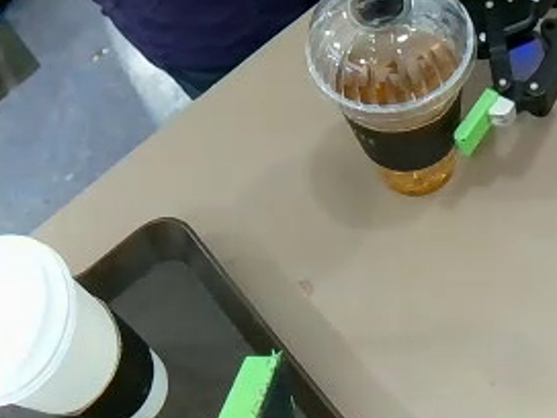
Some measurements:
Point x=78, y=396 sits 38.7 cm from the camera.
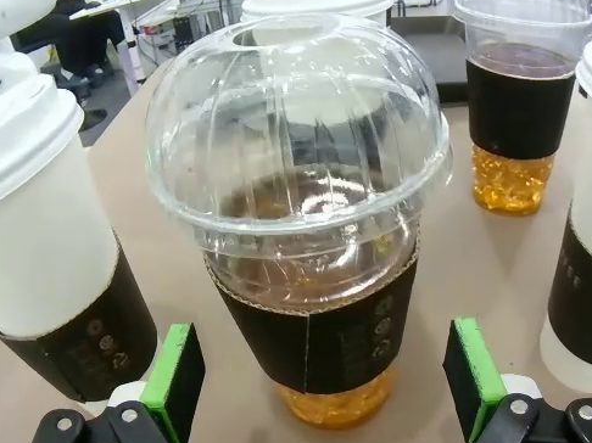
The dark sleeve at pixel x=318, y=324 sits 12.6 cm from the camera.
